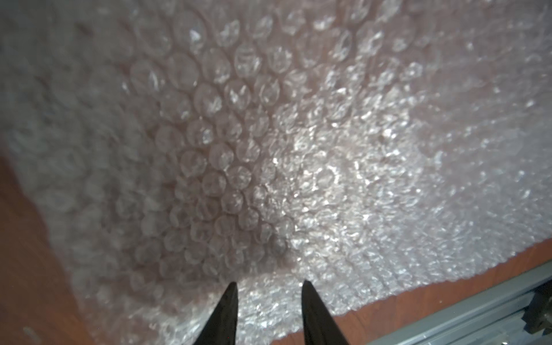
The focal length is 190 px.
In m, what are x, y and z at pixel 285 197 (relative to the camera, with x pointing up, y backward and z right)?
(-0.009, -0.091, 0.006)

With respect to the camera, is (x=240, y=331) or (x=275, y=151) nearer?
(x=275, y=151)

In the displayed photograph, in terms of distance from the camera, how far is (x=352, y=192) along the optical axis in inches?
3.78

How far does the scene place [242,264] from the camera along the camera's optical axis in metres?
0.10

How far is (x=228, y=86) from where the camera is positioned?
2.79 inches

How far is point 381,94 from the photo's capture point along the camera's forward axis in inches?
3.18

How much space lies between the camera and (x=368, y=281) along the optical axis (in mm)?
123

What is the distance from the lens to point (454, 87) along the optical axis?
8.6 cm

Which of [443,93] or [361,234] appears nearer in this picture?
[443,93]

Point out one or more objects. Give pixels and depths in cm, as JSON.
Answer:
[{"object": "bubble wrap", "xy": [329, 179], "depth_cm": 9.1}]

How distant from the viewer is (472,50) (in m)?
0.08

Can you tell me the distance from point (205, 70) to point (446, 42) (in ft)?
0.32

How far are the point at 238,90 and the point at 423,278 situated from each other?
0.17 meters

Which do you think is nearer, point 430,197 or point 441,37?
point 441,37

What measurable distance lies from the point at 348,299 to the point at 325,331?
7.3cm

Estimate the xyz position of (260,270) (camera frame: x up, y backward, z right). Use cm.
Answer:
(-4.6, -10.2, -0.6)

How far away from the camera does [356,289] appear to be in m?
0.12

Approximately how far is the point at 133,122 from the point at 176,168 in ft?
0.07
